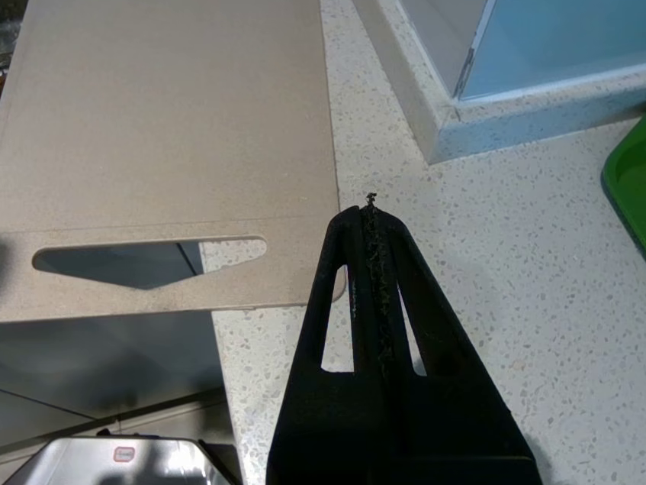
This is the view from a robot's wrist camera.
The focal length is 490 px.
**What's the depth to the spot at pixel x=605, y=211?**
About 35.0 centimeters.

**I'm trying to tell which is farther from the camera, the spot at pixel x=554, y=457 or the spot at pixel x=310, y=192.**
The spot at pixel x=310, y=192.

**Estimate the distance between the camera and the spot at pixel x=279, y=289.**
About 31.6 centimeters.

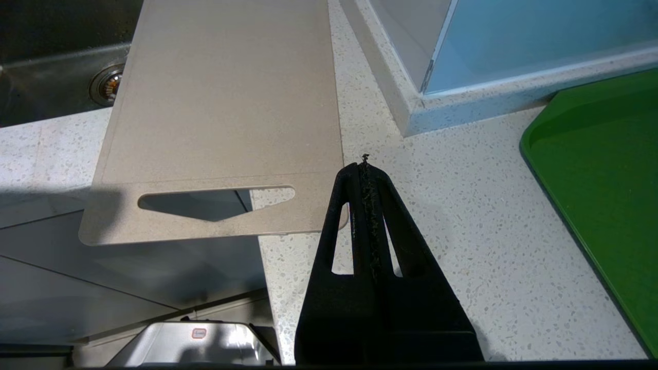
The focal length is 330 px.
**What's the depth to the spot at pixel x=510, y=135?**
About 36.7 centimeters.

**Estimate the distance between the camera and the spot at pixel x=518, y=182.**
About 34.1 centimeters.

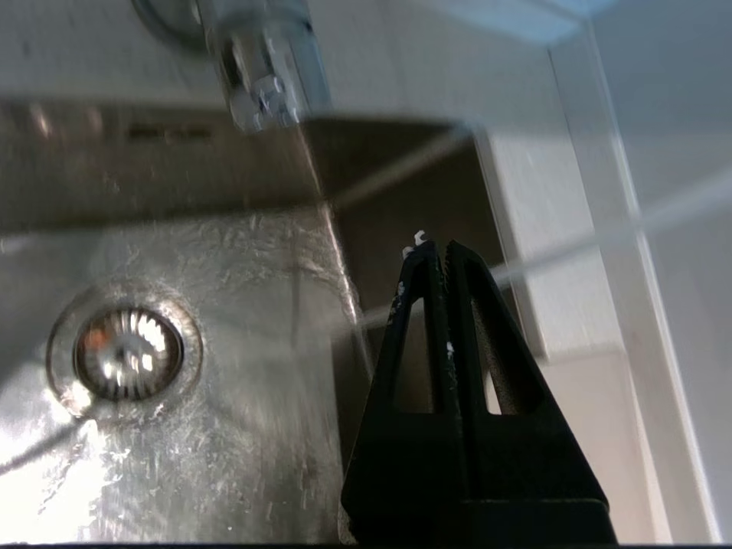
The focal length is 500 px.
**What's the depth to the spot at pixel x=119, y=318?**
About 42.1 centimeters.

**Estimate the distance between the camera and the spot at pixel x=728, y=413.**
About 48.4 centimeters.

